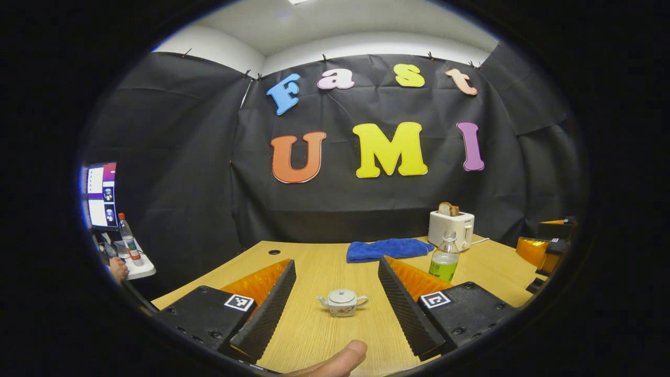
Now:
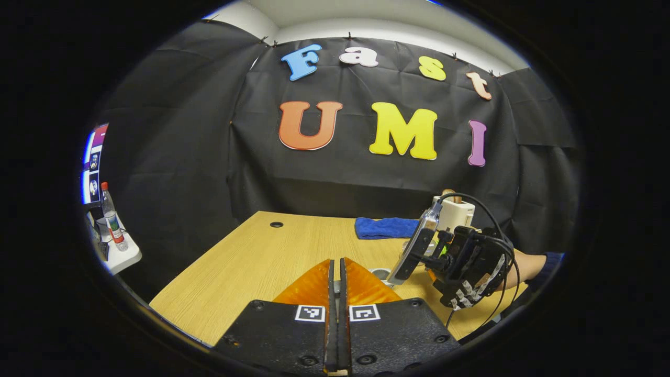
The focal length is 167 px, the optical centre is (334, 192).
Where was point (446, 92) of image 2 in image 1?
[428, 98]
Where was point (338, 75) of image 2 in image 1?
[319, 102]
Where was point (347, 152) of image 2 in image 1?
[335, 180]
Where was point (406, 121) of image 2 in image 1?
[389, 139]
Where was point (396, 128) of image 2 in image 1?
[380, 148]
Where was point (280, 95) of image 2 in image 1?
[270, 130]
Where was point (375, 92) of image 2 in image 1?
[354, 114]
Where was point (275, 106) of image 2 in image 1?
[267, 142]
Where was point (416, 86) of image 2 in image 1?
[395, 98]
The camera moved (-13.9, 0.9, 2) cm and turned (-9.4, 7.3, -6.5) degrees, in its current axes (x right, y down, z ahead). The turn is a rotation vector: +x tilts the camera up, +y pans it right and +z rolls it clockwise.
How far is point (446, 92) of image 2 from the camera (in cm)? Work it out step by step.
In image 1: (428, 98)
Lens distortion: too large to triangulate
Depth by eye ≈ 65.0 cm
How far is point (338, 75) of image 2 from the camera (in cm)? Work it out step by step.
In image 1: (319, 102)
Lens distortion: too large to triangulate
Depth by eye ≈ 71.0 cm
